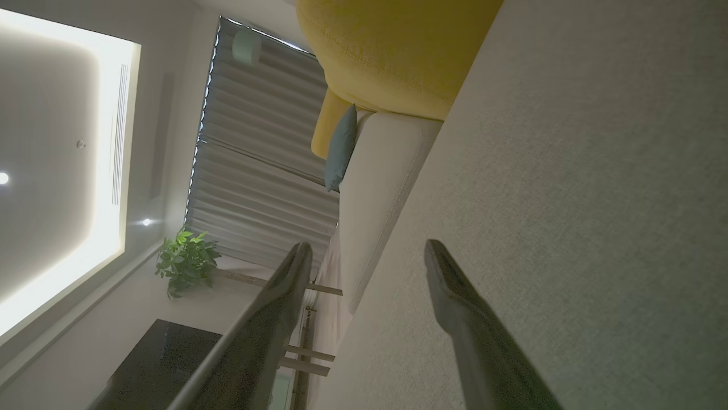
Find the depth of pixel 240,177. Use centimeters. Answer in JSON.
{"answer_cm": 385.5}
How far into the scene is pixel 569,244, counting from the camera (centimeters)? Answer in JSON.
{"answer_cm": 16.3}
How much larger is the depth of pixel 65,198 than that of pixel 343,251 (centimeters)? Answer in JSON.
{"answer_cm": 142.8}
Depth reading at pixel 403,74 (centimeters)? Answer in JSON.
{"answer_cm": 51.3}
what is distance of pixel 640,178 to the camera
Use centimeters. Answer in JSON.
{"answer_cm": 13.8}
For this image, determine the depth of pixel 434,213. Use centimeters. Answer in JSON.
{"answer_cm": 32.8}
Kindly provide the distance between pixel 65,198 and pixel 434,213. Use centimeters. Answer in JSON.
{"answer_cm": 340.7}
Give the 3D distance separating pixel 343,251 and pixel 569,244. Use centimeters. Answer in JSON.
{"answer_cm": 78.7}
